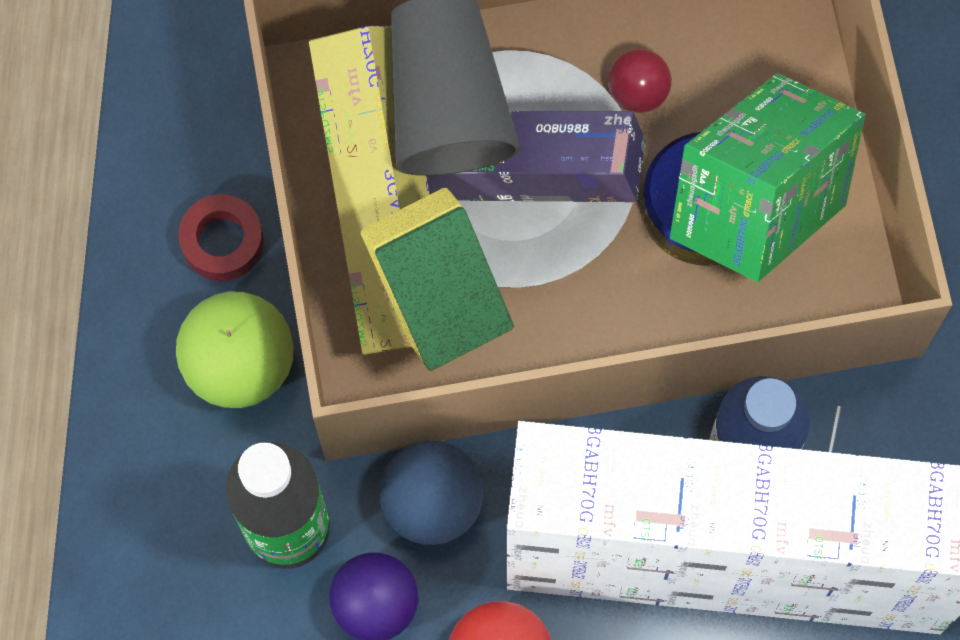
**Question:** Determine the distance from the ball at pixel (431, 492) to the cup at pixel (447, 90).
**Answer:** My estimate is 0.25 m.

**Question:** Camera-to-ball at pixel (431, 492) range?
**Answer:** 1.64 m or so.

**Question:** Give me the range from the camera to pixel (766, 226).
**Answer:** The camera is 1.60 m from pixel (766, 226).

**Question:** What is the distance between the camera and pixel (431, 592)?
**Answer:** Roughly 1.68 m from the viewpoint.

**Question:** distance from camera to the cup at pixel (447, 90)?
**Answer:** It's 1.61 m away.

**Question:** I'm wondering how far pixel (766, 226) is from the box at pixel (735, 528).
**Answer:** About 0.21 m, straight-line.

